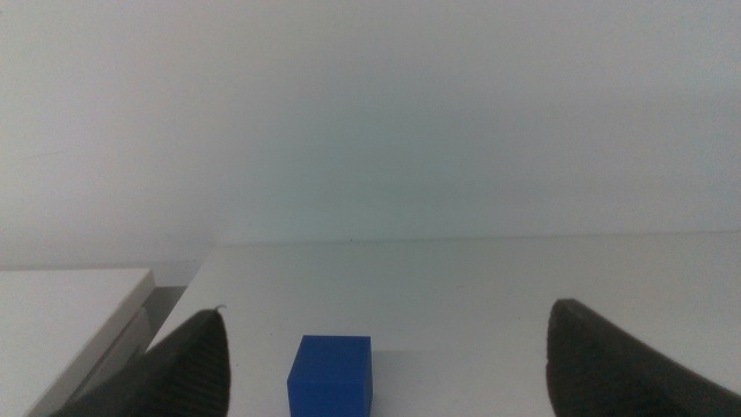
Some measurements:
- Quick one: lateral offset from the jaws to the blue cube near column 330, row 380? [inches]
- left 1.1 inches
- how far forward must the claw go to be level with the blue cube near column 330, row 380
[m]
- 0.170 metres
